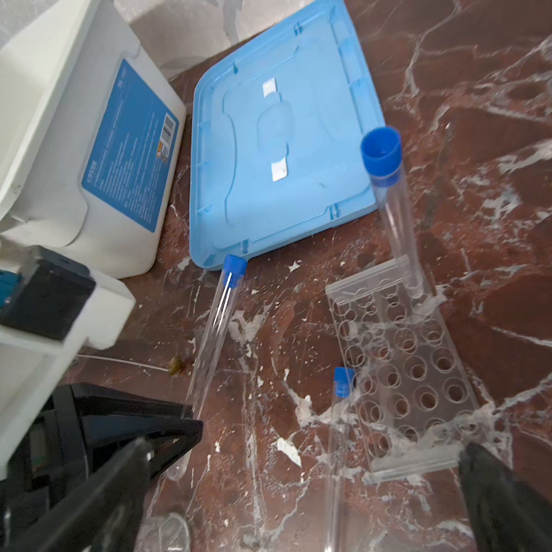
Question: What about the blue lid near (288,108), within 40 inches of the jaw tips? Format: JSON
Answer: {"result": true}

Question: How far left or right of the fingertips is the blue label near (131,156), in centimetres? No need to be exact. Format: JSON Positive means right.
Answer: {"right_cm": -20}

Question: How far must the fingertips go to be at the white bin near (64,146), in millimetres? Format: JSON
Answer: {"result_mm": 360}

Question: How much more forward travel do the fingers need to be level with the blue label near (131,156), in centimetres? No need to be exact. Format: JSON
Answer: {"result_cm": 35}

